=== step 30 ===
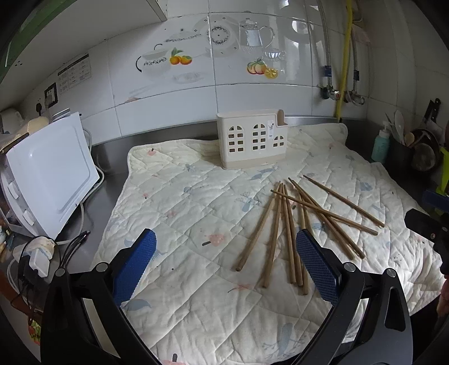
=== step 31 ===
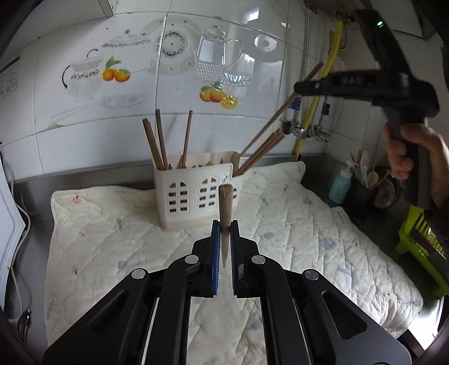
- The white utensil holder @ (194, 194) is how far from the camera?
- Roughly 331 millimetres from the viewpoint.
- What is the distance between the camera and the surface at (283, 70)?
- Depth: 405 millimetres.
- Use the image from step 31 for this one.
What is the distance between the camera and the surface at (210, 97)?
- Close to 372 millimetres.
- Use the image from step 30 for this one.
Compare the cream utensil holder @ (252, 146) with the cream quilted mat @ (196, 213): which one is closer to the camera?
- I'd say the cream quilted mat.
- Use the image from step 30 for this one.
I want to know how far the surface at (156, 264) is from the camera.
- Looks like 227 millimetres.
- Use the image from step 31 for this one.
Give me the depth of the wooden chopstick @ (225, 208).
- Depth: 116 millimetres.
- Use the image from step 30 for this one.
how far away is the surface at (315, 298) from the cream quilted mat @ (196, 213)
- It comes to 252 millimetres.
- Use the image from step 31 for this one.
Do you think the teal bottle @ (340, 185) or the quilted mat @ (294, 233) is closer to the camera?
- The quilted mat is closer.
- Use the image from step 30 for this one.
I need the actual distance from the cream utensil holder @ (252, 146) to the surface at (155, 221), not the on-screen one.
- They're about 297 millimetres apart.
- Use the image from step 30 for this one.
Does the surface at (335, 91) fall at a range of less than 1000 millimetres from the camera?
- yes
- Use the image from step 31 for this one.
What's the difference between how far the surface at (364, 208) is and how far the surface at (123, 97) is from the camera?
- Around 165 millimetres deeper.
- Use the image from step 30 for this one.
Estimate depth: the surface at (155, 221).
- Its depth is about 309 millimetres.
